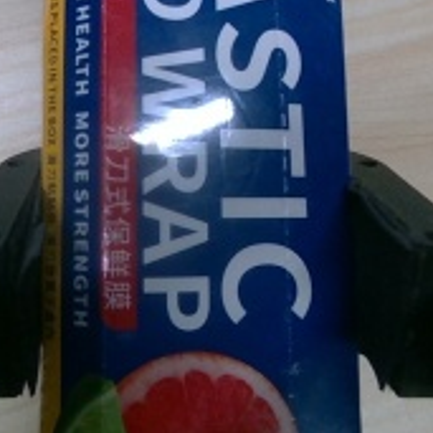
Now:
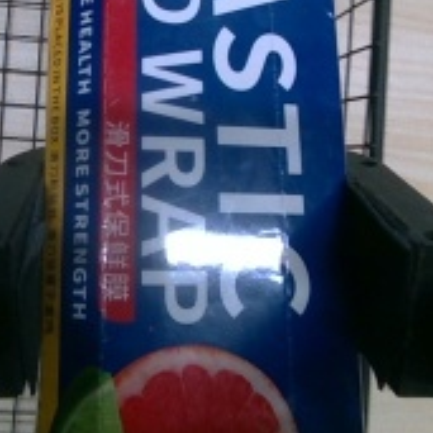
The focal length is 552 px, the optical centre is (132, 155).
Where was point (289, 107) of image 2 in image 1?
moved
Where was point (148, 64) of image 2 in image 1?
moved
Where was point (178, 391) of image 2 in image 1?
moved
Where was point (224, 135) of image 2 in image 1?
moved
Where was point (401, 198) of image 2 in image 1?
on the gripper
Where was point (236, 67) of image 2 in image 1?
moved
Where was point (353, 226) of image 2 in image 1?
on the gripper
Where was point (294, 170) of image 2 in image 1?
moved
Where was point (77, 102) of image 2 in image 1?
on the gripper
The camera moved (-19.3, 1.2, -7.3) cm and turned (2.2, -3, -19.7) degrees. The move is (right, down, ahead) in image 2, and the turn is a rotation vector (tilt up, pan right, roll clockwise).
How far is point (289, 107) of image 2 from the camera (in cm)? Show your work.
Match in image 1: it moved, so can't triangulate
Depth by eye ≈ 8.2 cm
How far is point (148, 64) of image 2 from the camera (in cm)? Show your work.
Match in image 1: it moved, so can't triangulate
Depth by eye ≈ 8.0 cm
